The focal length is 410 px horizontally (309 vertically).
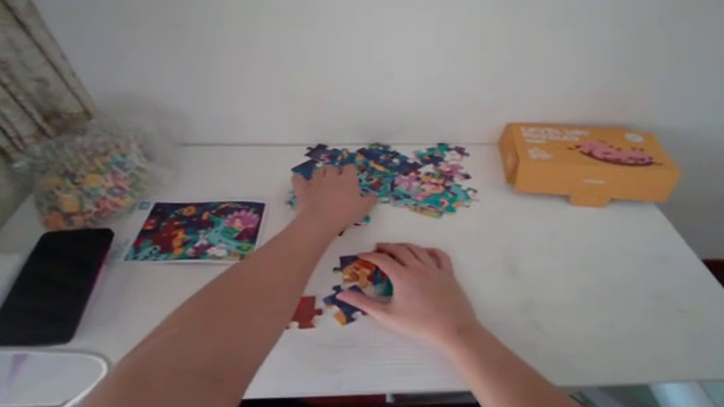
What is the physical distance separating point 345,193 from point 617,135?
446mm

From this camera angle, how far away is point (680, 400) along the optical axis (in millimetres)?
675

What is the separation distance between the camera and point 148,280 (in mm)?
489

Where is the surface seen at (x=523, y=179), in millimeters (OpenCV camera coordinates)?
(234, -48, 595)

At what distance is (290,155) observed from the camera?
26.31 inches

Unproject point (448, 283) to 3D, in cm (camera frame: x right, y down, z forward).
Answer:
(9.3, 11.2, 45.9)

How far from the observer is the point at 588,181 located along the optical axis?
23.39 inches

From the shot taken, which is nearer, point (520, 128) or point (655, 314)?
point (655, 314)

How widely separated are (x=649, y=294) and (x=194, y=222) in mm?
577

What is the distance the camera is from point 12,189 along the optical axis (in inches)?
22.09

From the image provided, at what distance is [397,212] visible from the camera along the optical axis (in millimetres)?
581

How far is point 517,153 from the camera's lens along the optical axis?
0.603 m

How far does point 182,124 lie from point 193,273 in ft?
1.337

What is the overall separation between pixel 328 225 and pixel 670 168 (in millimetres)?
505

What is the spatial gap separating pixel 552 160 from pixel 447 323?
35.0cm

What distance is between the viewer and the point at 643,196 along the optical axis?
591 millimetres

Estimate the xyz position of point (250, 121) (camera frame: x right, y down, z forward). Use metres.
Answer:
(-0.206, -0.203, 0.748)

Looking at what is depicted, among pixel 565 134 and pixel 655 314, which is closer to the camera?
pixel 655 314

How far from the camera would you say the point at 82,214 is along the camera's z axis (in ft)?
1.740

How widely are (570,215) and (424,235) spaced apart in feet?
0.717
